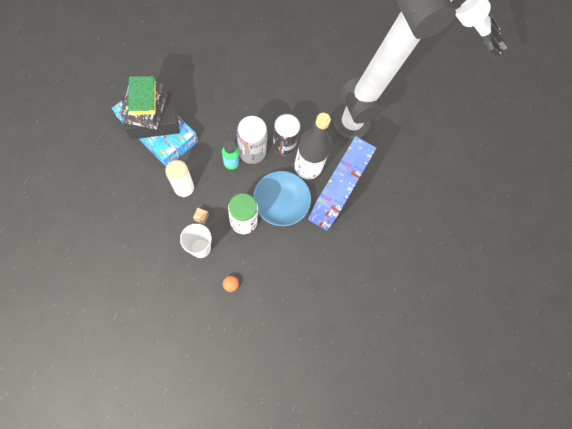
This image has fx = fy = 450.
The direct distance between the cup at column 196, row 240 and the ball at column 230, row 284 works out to 153 millimetres.
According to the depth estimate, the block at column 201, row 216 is 1149 millimetres from the camera.
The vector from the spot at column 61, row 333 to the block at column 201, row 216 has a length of 436 millimetres.
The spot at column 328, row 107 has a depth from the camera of 1298 millimetres.
